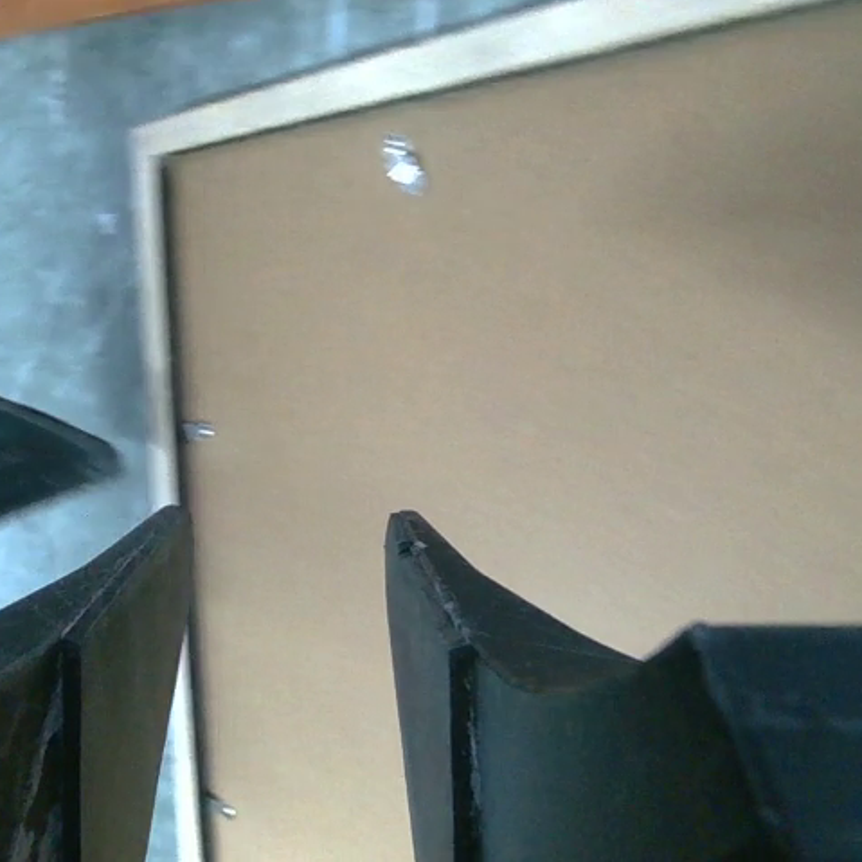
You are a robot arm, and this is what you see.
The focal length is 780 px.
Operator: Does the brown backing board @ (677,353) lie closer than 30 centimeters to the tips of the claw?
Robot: Yep
